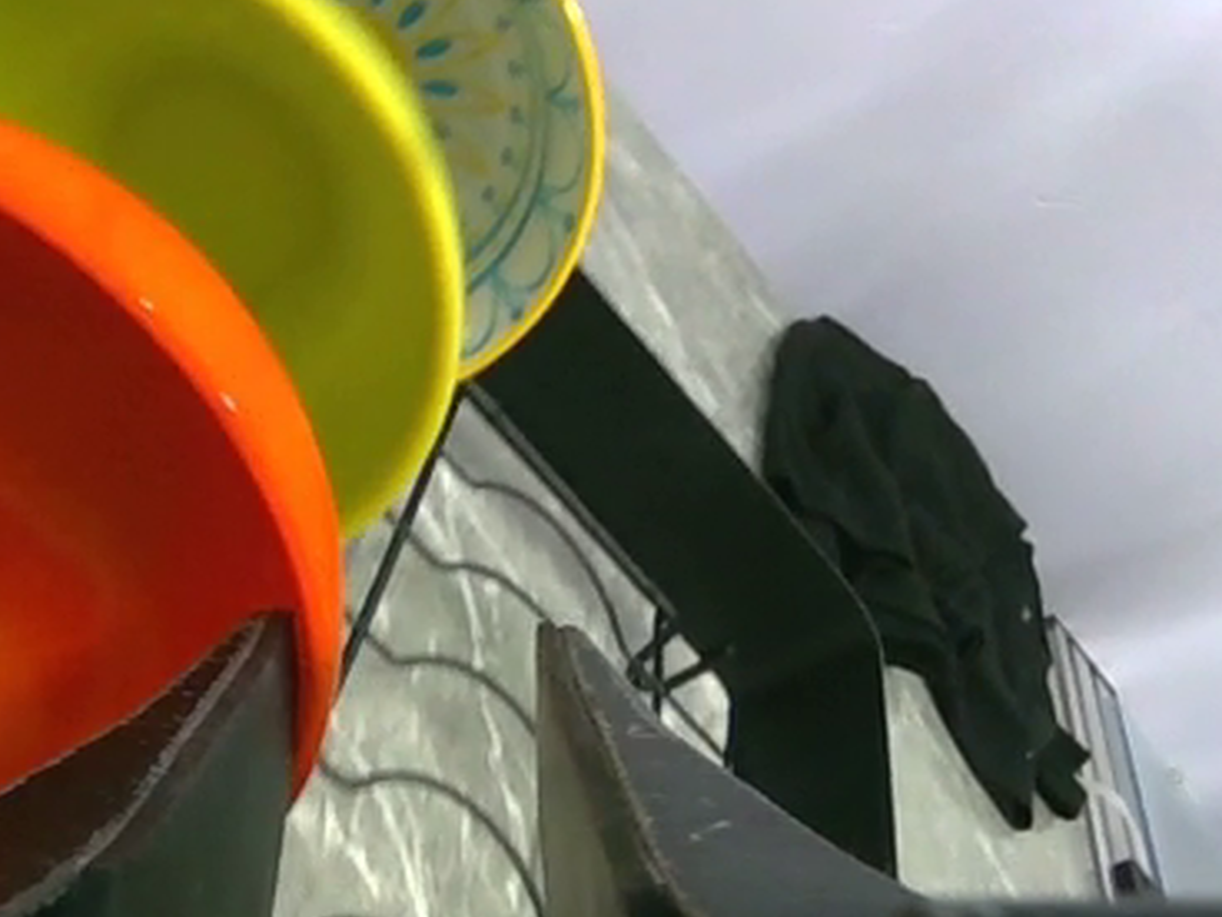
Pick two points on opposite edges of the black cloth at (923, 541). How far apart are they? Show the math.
Real span ≈ 26.0 cm
Edge pixels: (783, 332), (1078, 771)
Span in the image = sqrt((1078 - 783)^2 + (771 - 332)^2) = 529 px
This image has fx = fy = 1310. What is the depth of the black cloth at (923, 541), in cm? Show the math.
Distance = focal length * real span / span in the image = 1310 * 26.0 / 529 = 64.4 cm
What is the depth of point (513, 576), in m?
0.37
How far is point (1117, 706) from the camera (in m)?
0.82
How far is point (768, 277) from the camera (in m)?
0.75
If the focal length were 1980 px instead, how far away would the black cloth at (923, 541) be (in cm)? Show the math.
Distance = focal length * real span / span in the image = 1980 * 26.0 / 529 = 97.3 cm
